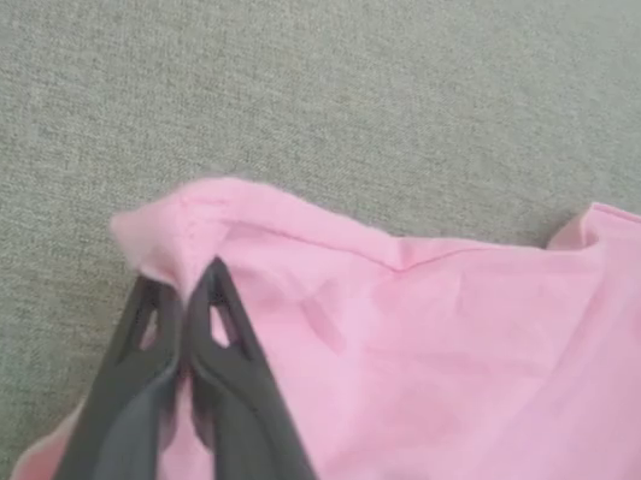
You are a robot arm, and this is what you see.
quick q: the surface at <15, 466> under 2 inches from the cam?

no

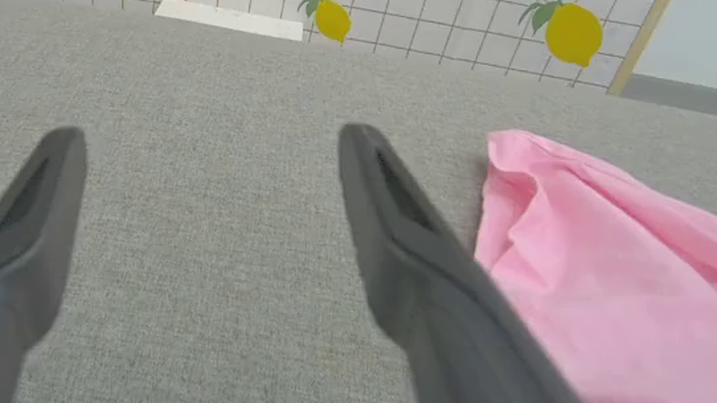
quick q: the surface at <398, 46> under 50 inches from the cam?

yes

